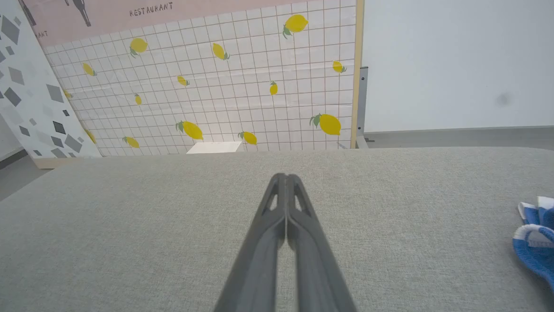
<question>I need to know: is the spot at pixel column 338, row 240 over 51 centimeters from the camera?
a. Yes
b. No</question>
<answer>b. No</answer>
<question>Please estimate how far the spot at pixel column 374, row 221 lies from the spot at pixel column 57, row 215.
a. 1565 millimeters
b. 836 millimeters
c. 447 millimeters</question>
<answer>c. 447 millimeters</answer>
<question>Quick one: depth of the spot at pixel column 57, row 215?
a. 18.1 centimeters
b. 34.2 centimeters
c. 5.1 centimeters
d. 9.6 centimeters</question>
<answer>b. 34.2 centimeters</answer>
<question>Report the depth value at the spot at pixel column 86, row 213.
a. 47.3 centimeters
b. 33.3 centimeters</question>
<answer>b. 33.3 centimeters</answer>
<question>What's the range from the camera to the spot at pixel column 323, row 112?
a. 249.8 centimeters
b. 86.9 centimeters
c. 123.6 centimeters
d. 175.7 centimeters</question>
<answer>b. 86.9 centimeters</answer>
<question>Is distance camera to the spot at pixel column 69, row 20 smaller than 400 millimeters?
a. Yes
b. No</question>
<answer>b. No</answer>
